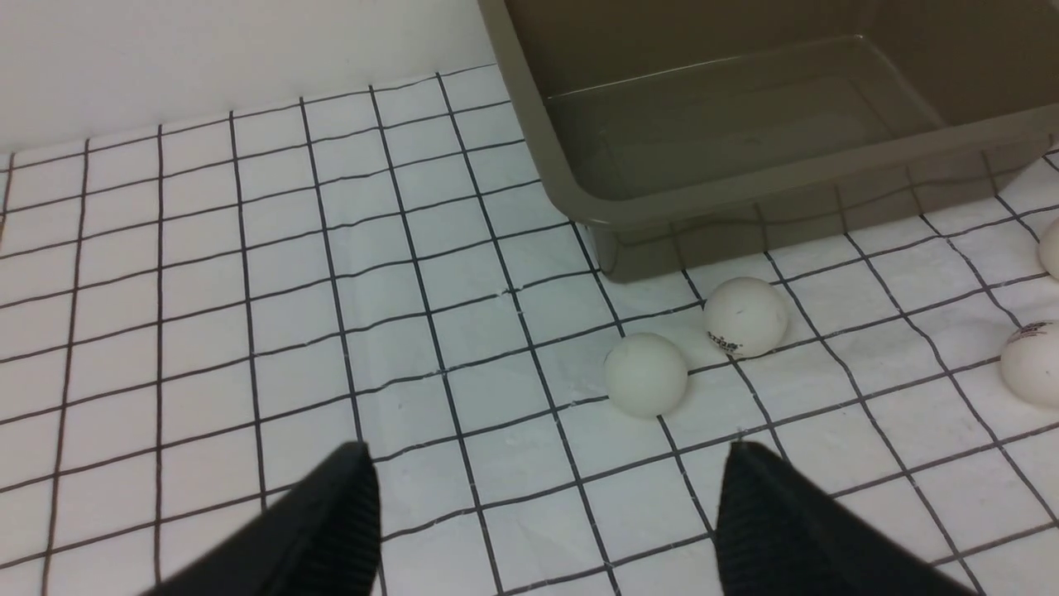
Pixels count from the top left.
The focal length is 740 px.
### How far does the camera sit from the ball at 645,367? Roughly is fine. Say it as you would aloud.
Three hundred forty-seven millimetres.

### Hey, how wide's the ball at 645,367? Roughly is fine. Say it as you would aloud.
Thirty-nine millimetres.

